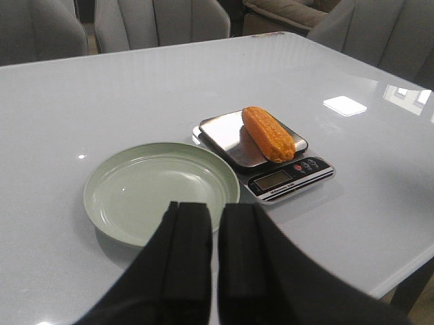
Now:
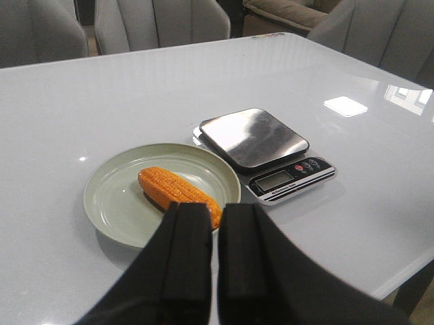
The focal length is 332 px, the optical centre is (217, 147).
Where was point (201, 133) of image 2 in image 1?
[201, 132]
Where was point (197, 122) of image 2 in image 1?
[197, 122]
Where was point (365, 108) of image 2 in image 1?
[364, 108]
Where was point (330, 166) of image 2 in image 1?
[329, 166]
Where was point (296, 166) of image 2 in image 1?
[294, 166]
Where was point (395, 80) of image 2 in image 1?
[394, 81]
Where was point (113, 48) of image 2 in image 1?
[113, 46]
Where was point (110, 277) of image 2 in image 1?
[109, 275]
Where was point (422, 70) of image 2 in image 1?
[421, 71]
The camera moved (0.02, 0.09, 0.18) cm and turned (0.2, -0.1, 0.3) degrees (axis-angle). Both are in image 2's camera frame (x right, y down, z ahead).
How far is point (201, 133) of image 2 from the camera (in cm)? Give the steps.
Same point in image 1: (201, 132)
Lens distortion: small
Without the rotation = (201, 132) rotated by (-0.2, 0.1, -0.3) degrees = (202, 133)
Disparity in x = 202 - 201 = 1 px, too small to triangulate
Depth by eye ≈ 53.3 cm
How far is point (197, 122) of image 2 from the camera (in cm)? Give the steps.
Same point in image 1: (197, 122)
Lens distortion: small
Without the rotation = (197, 122) rotated by (-0.2, 0.1, -0.3) degrees = (197, 123)
Disparity in y = 123 - 122 = 1 px, too small to triangulate
Depth by eye ≈ 62.3 cm
